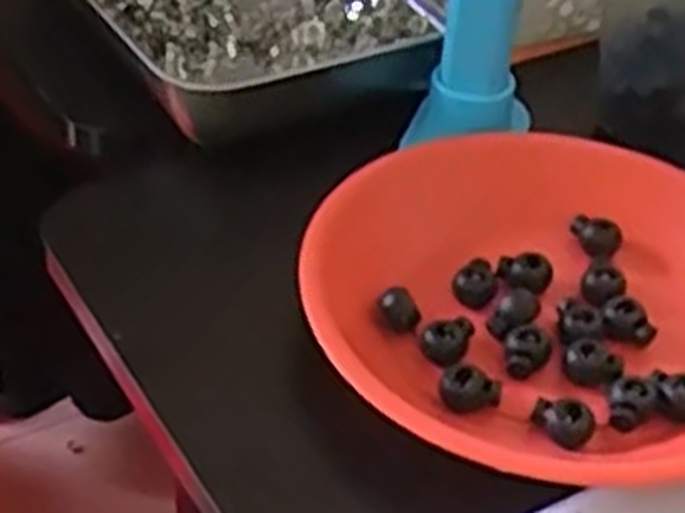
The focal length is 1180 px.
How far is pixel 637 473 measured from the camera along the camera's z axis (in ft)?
1.334

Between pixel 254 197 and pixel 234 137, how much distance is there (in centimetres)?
3.7

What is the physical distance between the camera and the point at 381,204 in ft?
1.621

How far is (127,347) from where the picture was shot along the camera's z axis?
576 millimetres

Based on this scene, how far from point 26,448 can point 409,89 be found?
87.9cm

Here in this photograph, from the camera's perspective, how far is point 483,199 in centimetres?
51.0

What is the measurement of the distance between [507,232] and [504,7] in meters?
0.100

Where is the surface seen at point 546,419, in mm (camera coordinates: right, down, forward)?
(73, 59, 425)

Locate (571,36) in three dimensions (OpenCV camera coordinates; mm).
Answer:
(122, -117, 633)

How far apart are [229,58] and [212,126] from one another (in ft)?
0.280

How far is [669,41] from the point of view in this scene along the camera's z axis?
0.549 metres

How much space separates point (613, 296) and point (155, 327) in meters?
0.227

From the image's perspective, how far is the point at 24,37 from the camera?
0.697 m

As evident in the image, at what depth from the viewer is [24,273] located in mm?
1092

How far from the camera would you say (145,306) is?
22.46 inches

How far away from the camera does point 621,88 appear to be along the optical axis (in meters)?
0.560

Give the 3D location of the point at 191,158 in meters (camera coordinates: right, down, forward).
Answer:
(-0.071, -0.045, 0.548)
